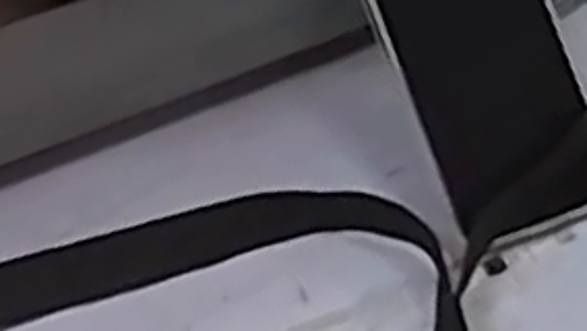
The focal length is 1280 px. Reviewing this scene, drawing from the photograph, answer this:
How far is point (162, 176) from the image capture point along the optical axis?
0.573m

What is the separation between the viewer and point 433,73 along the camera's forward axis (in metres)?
0.527

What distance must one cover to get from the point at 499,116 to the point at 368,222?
0.071 meters

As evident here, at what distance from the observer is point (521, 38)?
541 mm

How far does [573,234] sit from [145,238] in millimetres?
178

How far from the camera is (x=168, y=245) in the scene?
0.522 m

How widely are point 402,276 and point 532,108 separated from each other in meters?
0.091

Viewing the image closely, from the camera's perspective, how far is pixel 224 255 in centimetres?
52.7

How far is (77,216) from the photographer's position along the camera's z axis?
0.557 meters

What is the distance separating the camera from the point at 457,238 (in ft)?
1.699

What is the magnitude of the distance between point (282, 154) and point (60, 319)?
12.4cm

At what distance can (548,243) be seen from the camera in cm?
53.2

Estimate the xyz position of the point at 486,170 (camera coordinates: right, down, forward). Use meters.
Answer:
(0.079, 0.002, 0.524)

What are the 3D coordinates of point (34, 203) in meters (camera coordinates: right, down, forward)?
(-0.113, 0.017, 0.562)

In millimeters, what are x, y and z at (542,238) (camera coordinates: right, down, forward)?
(104, 31, 533)

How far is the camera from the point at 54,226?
0.552 m
